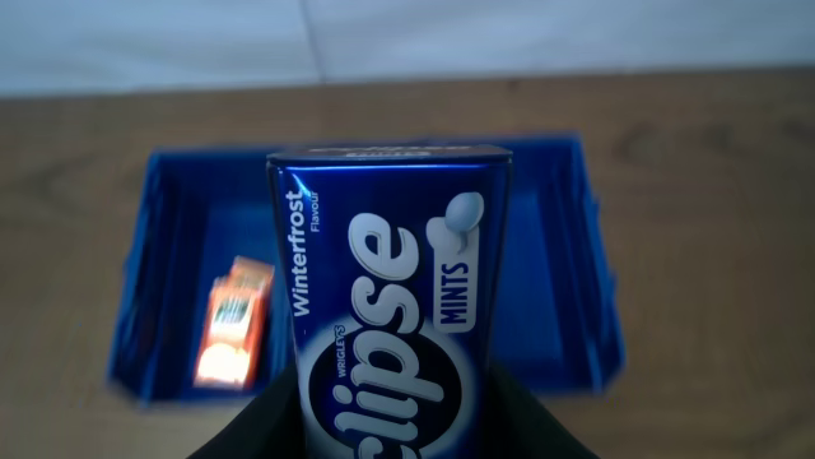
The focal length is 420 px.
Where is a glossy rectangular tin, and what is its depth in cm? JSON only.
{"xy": [387, 255], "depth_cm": 6.3}
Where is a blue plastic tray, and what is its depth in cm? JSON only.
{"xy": [580, 281], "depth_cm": 27.8}
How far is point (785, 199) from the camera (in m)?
0.364
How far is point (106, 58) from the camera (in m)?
0.359
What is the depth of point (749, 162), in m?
0.378
